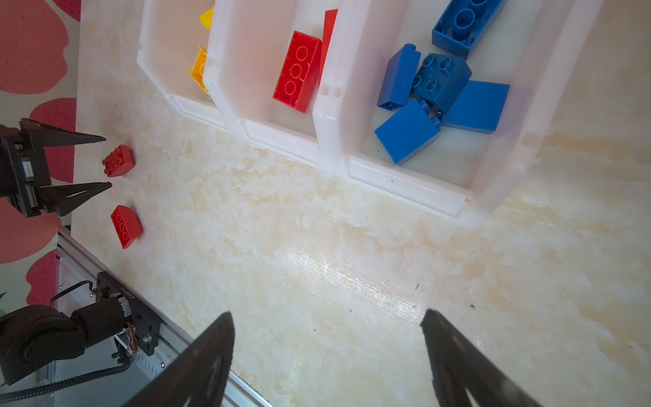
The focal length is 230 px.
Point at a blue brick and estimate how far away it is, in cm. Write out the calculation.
Pixel: (441, 78)
Endpoints: (421, 66), (461, 91)
Apparent size = sqrt((461 - 421)**2 + (91 - 66)**2) = 47 px
Actual size ~ 3.7 cm
Depth = focal length * actual size / apparent size = 230 * 3.7 / 47 = 18.1 cm
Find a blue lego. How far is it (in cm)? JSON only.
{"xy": [403, 64], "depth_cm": 17.8}
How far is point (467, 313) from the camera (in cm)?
19.9
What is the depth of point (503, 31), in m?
0.177
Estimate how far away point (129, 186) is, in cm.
41.4
